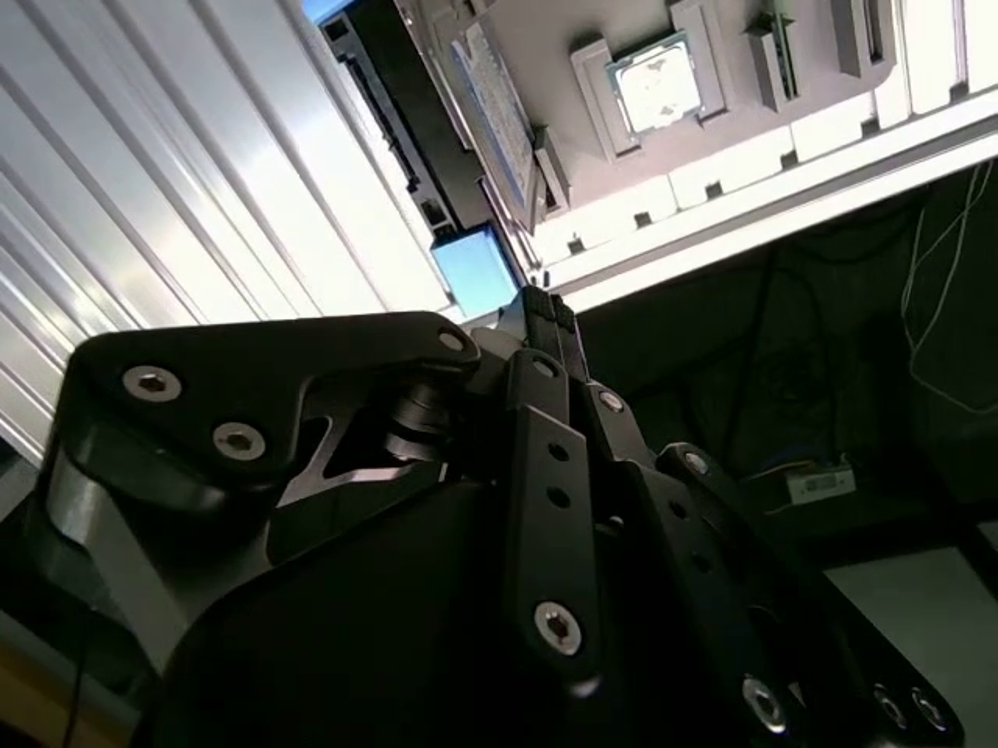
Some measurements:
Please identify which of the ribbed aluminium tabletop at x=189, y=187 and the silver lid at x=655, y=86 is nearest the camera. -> The silver lid.
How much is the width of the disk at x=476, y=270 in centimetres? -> About 2.1 cm.
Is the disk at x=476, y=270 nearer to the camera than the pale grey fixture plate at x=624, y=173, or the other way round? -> The disk.
